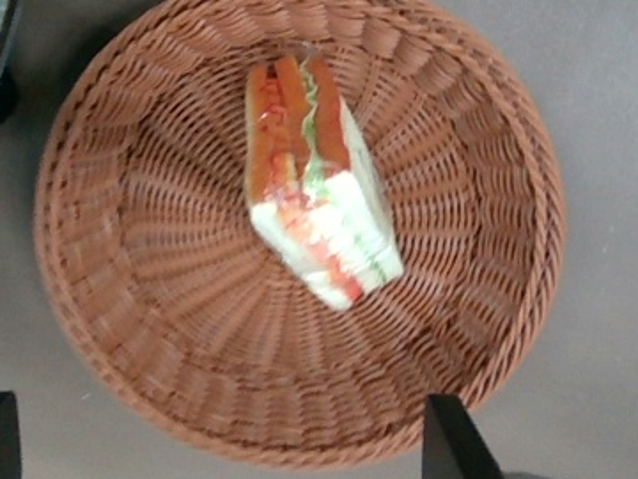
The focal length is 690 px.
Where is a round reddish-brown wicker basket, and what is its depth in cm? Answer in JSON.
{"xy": [188, 316], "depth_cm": 44.7}
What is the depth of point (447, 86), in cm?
37.8
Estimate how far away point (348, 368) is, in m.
0.447
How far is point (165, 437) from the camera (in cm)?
49.0
